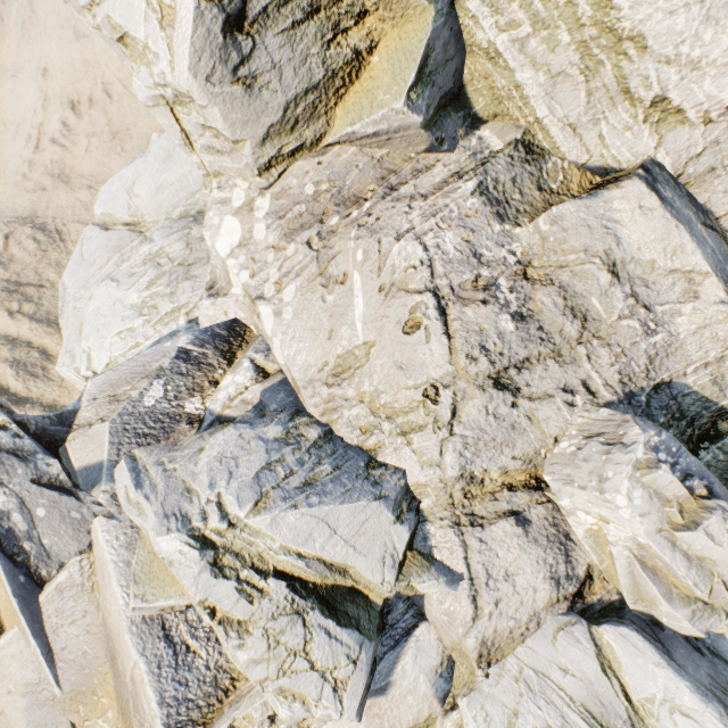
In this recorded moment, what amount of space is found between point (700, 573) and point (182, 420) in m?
10.7

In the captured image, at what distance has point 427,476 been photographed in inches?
293

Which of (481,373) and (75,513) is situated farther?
(75,513)

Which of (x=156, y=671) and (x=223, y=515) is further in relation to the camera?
(x=156, y=671)

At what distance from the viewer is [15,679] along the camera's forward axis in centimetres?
784

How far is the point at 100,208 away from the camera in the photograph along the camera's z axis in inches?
620

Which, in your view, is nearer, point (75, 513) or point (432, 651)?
point (432, 651)

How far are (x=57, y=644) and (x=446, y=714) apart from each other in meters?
8.38

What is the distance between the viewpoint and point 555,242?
779 cm

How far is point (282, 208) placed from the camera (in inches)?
356

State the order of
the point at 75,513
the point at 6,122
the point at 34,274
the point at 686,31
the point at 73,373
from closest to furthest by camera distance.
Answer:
the point at 686,31 < the point at 75,513 < the point at 73,373 < the point at 34,274 < the point at 6,122

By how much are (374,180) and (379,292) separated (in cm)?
297

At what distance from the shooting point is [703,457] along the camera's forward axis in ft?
25.4

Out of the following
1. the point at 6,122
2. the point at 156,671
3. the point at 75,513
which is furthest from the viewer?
the point at 6,122

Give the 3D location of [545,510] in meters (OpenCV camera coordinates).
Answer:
(3.70, 2.98, 7.43)

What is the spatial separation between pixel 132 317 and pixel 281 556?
34.2ft

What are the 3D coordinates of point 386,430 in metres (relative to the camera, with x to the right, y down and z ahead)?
(0.48, 1.43, 7.80)

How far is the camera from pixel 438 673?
7383mm

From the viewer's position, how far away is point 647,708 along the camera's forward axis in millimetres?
6543

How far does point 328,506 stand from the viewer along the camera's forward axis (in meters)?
6.89

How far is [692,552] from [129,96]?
37.5m

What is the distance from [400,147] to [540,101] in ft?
9.89

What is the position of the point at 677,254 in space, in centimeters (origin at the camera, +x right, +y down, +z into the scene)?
(637, -223, 740)
